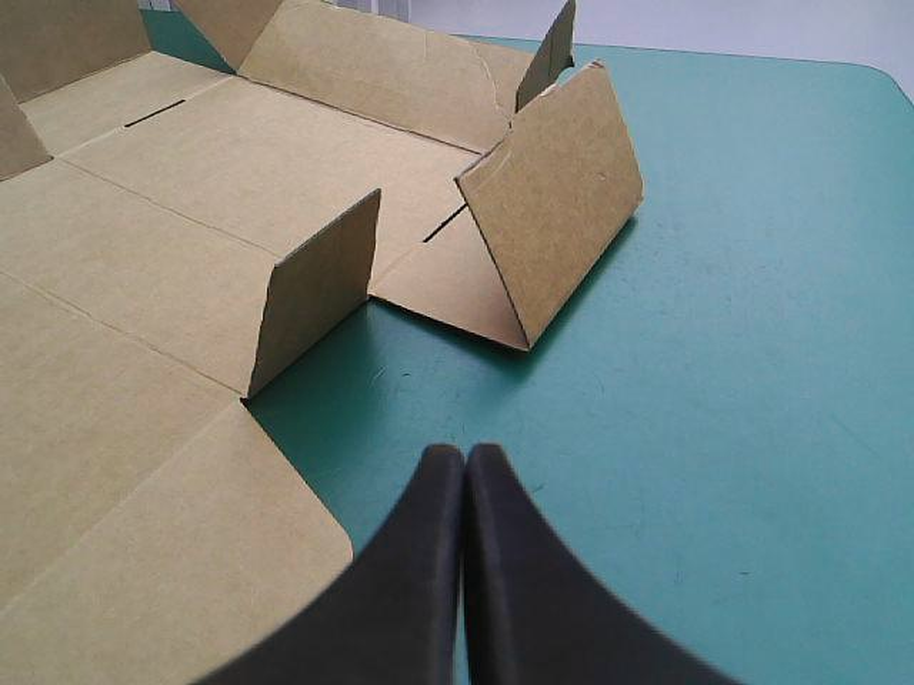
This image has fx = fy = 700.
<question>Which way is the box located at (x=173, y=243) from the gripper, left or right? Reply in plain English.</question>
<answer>Easy: left.</answer>
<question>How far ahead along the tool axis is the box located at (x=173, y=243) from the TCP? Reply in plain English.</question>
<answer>31.4 centimetres in the pointing direction.</answer>
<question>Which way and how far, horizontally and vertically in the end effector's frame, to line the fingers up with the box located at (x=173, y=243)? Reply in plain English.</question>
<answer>The gripper should go 17.4 centimetres left and 4.2 centimetres down.</answer>
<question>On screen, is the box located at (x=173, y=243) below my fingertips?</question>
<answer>No.</answer>
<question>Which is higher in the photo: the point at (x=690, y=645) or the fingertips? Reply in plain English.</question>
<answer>The fingertips are higher in the photo.</answer>
